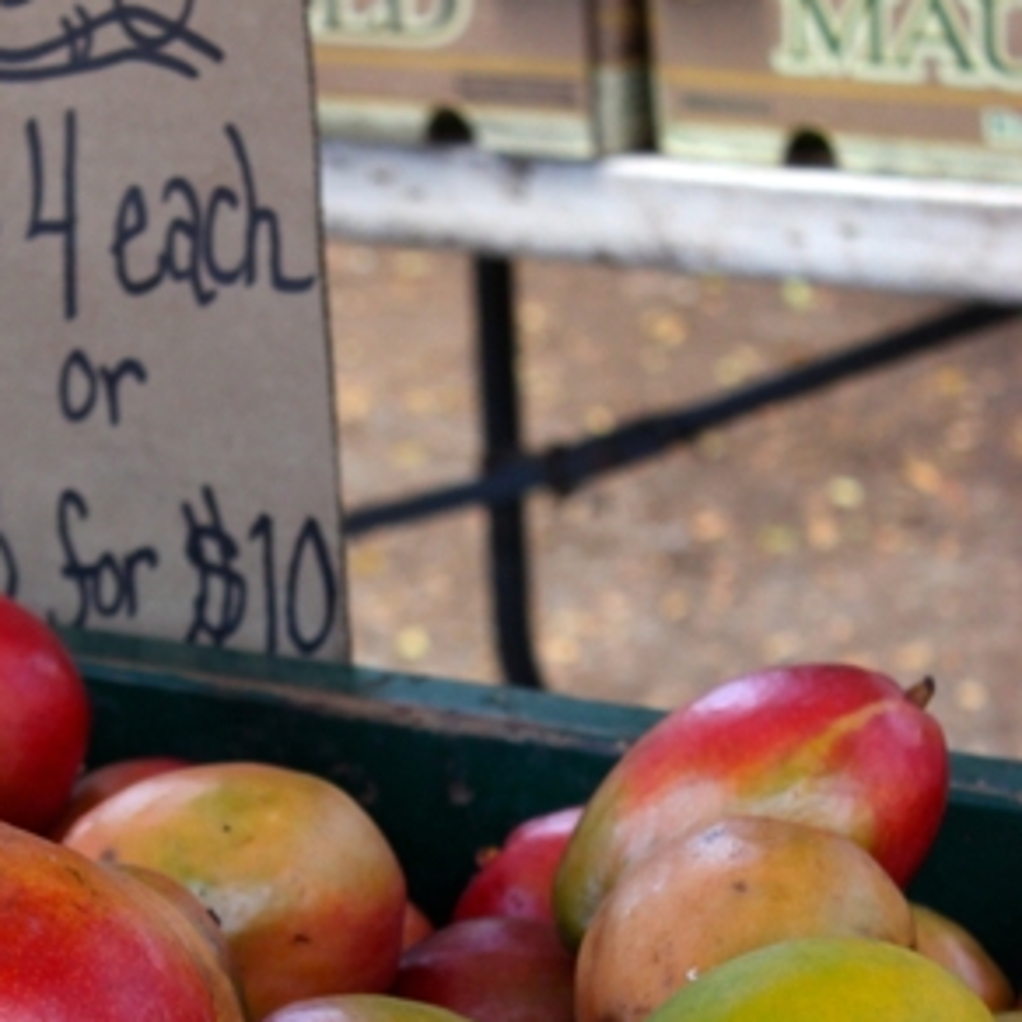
Prompt: How wide is the table leg at (495, 456) from the gripper's point of view?
Response: 0.02 m

